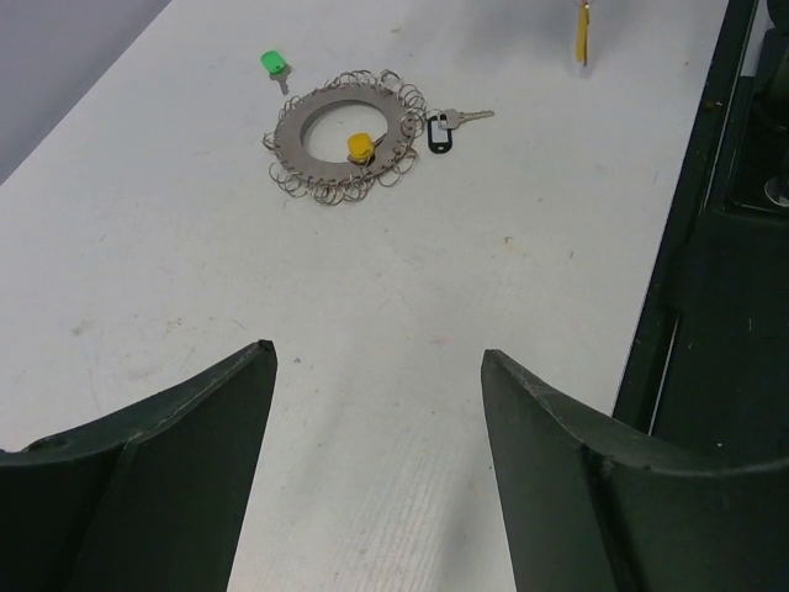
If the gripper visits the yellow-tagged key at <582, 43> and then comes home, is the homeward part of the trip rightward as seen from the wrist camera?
no
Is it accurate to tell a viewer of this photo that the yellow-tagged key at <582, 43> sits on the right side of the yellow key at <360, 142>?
yes
